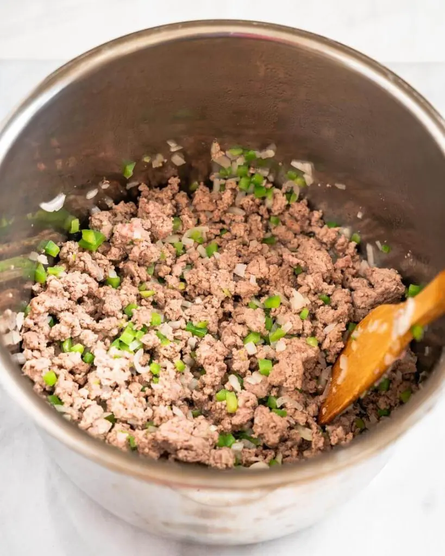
Estimate the browned ground meat located at x=223, y=311's real width, not how big it looks in the image. No need to be exact. Answer: Approx. 0.21 m
